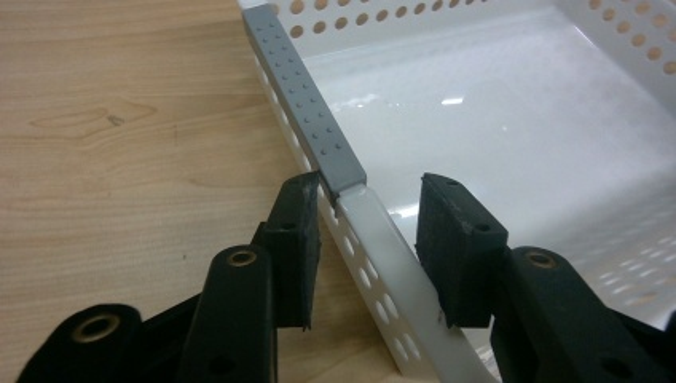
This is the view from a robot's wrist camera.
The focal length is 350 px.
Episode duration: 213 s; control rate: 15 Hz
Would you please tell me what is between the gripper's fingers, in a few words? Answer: The rim of a white basket
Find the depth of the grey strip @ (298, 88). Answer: 13.5 cm
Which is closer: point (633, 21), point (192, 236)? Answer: point (192, 236)
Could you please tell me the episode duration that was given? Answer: The episode duration given is 213 s.
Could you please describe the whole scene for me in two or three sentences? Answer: A white plastic basket with perforated sides rests on a light wood-grain surface, with a grey, studded strip along part of its rim. Two black gripper fingers reach in from the bottom of the view, one on either side of the basket's edge.
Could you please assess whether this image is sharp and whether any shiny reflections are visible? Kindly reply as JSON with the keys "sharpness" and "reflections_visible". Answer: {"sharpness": "slightly soft", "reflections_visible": true}
